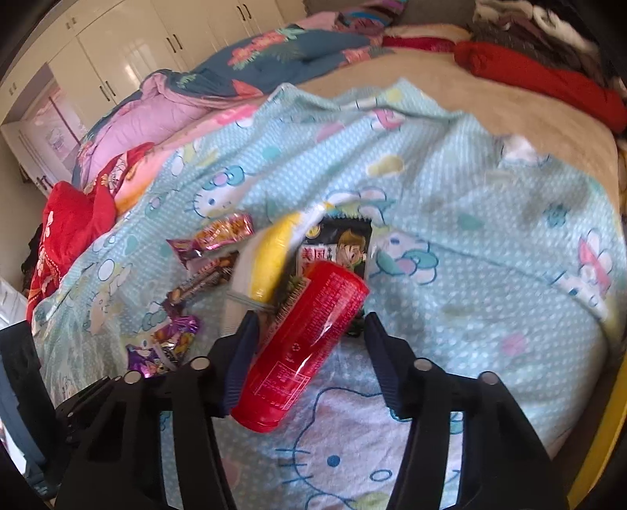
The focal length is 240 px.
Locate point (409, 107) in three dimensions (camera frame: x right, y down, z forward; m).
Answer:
(0.122, -0.188, 0.240)

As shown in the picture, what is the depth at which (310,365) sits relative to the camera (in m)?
0.10

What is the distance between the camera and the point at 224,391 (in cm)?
6.6

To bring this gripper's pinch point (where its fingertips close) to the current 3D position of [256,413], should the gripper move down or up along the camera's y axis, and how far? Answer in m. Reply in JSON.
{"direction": "down", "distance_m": 0.038}

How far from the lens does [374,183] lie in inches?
7.55

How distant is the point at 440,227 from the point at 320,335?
0.354 feet

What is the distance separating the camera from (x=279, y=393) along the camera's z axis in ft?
0.32

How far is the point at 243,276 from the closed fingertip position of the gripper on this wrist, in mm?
47

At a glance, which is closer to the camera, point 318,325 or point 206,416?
point 206,416

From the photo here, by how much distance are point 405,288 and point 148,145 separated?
567 mm

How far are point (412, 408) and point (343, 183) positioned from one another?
0.585ft

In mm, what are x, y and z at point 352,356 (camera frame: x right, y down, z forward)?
(21, 52, 120)

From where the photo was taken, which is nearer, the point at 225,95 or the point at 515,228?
the point at 515,228

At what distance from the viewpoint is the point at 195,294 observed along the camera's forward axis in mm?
177

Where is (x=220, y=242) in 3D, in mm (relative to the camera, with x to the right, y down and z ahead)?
(-79, -14, 199)

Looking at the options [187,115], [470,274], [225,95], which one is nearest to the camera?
[470,274]

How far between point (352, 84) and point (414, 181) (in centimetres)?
42.3

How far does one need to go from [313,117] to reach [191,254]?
240mm

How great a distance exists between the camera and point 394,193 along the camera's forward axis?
0.590 ft

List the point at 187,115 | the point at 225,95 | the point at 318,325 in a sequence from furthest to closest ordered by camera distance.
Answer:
the point at 187,115 > the point at 225,95 > the point at 318,325

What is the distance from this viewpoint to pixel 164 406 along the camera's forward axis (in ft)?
0.20

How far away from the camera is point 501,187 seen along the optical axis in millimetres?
139

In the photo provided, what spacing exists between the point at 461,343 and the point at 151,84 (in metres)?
1.30

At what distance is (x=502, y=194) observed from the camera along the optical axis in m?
0.14

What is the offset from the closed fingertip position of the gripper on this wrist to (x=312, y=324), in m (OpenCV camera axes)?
(-0.001, -0.007, -0.024)

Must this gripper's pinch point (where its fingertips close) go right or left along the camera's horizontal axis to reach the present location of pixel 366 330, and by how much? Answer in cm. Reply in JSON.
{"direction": "right", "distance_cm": 2.5}

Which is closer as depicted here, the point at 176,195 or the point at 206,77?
the point at 176,195
